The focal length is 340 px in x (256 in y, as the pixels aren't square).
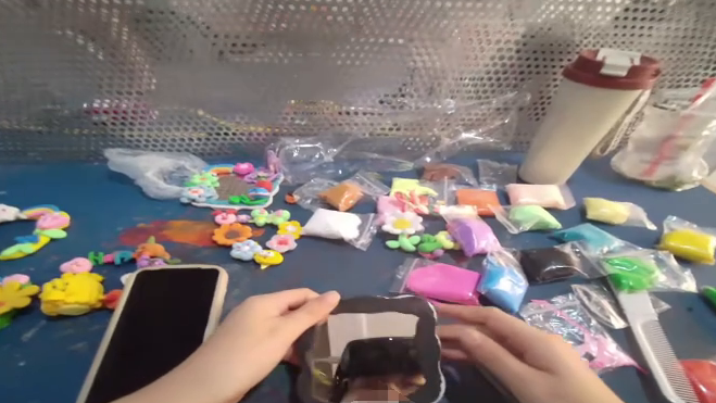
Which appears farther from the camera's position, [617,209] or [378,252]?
[617,209]

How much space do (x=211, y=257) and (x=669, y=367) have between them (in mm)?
417

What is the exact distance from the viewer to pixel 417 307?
9.65 inches

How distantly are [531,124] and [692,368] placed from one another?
434mm

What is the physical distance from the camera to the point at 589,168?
1.785 ft

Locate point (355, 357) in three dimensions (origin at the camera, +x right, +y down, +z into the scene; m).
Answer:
(-0.003, 0.294, 0.450)

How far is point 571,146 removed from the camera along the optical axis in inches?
17.32

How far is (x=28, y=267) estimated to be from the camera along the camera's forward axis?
0.344m

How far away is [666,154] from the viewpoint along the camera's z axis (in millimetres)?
480

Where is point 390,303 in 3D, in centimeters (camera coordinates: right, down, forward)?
(2.5, 10.2, 24.5)

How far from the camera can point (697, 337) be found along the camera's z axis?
262 mm

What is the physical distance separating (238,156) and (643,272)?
55.1cm

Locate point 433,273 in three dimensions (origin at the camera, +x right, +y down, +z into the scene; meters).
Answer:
(0.073, 0.093, 0.319)

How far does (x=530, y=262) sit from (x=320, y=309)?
225 millimetres

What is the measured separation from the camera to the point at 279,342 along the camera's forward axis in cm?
20.7

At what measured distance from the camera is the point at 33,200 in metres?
0.441

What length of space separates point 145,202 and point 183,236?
4.16 inches

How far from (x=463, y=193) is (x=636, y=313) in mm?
255

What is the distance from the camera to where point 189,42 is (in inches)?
55.80

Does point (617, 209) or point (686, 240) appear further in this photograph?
point (617, 209)
